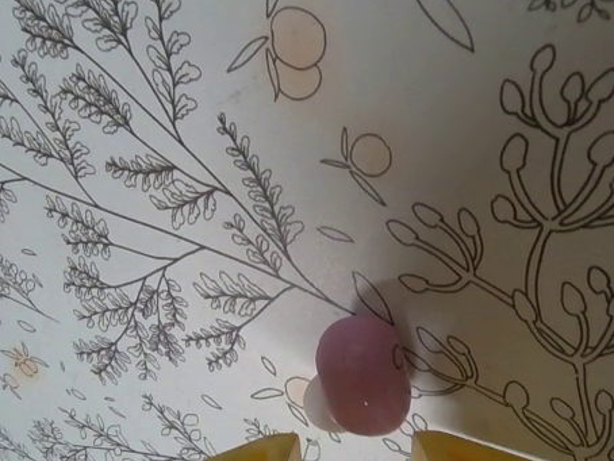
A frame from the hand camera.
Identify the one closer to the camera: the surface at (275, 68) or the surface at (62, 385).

The surface at (275, 68).

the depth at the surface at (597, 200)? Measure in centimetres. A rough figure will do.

Approx. 7 centimetres.

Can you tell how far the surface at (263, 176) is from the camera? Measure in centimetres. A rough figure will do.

Approx. 9 centimetres.

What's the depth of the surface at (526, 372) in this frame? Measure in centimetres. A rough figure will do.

Approx. 8 centimetres.

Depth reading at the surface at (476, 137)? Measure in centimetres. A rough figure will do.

Approx. 7 centimetres.

